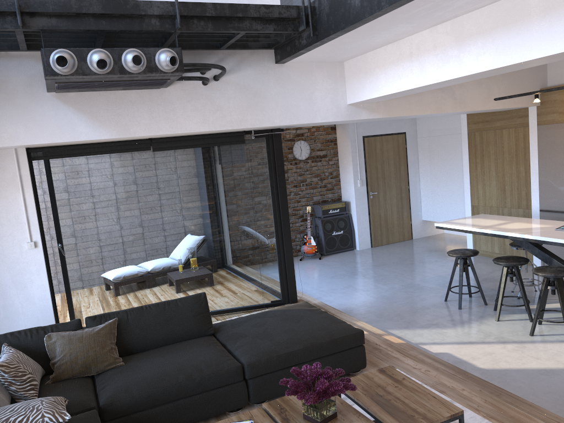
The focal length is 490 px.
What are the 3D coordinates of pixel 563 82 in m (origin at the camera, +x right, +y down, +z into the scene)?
(3.66, -1.78, 6.35)

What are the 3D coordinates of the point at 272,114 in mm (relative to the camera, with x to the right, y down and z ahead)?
(-97, -1058, 4934)

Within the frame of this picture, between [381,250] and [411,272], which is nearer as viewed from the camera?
[411,272]

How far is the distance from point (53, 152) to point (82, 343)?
198 cm

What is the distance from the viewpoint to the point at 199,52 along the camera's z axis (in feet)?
15.0

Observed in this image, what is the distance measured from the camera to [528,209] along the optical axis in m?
6.94

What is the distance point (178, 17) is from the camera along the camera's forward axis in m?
3.70

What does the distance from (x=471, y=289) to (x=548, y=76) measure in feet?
10.1

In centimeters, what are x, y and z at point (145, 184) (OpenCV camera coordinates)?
(-152, -38, 542)

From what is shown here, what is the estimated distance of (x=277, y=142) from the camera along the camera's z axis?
18.1 feet

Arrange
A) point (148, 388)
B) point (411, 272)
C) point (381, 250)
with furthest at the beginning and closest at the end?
point (381, 250) > point (411, 272) > point (148, 388)

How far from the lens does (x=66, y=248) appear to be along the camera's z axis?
5389 millimetres

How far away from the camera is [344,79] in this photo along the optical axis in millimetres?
5248

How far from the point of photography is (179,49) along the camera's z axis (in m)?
3.80

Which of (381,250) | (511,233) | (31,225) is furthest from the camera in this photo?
(381,250)

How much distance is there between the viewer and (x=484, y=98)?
6.11 metres

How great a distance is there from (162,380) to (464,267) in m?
3.86

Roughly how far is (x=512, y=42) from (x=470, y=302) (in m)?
3.35

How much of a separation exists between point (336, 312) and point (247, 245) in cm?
128

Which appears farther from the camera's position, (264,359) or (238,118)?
(238,118)

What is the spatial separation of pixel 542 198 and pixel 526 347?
3.01 meters

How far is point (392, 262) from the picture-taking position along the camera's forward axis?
8083 mm

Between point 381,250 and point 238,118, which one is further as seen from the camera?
point 381,250
